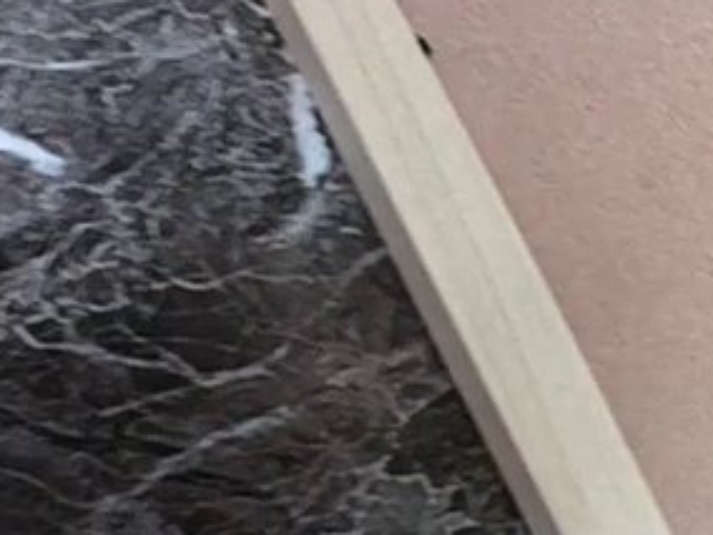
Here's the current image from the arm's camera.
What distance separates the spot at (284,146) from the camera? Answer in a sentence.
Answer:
I'd say 17.9cm.
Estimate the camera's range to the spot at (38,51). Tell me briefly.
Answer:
18.2cm.
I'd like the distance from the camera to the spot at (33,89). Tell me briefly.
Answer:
18.0cm, roughly.
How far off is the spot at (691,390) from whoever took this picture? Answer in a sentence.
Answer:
I'd estimate 14.9cm.
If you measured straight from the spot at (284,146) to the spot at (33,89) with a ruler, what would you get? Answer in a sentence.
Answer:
I'd say 5.8cm.
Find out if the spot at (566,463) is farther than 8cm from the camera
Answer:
yes
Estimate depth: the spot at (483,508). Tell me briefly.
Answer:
16.3cm, roughly.
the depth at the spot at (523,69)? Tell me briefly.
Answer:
16.2cm, roughly.
